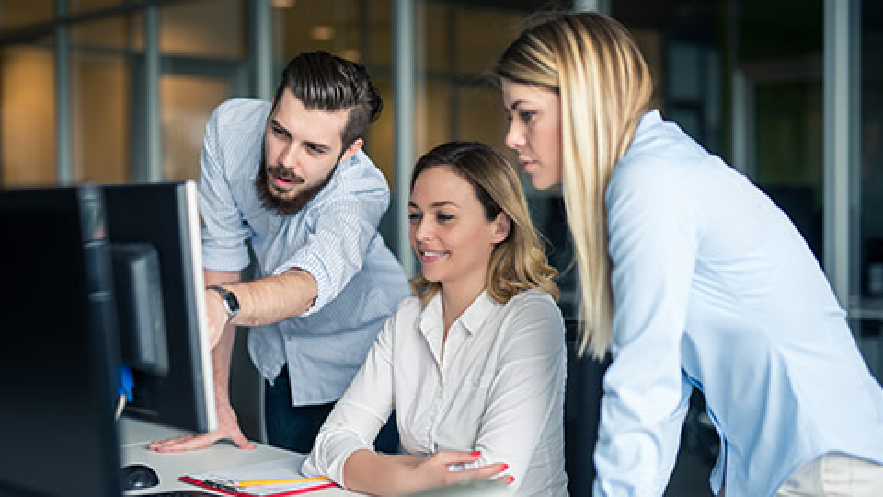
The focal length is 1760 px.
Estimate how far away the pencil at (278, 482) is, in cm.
266.3
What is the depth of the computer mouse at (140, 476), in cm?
268.1
